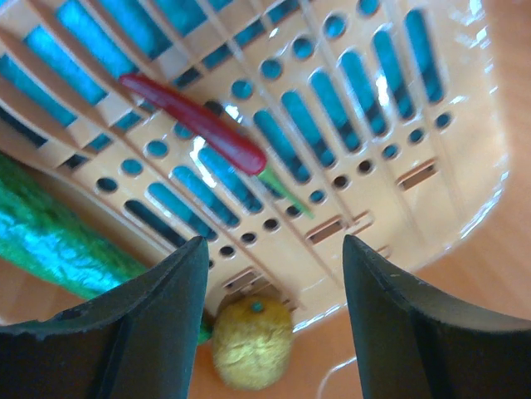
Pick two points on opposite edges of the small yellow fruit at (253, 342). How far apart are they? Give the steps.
Physical span ≈ 5.0 cm
Endpoints: (212, 336), (291, 349)
Span in the image = √((291 − 212)² + (349 − 336)²) = 80 px
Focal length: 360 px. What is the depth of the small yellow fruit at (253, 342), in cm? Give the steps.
Depth = focal length × physical span ÷ span in the image = 360 × 5.0 ÷ 80 = 22.5 cm
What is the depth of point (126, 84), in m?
0.135
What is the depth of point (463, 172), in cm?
21.7
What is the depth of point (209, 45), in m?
0.141
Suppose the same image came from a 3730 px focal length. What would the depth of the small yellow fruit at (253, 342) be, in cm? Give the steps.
Depth = focal length × physical span ÷ span in the image = 3730 × 5.0 ÷ 80 = 233.1 cm
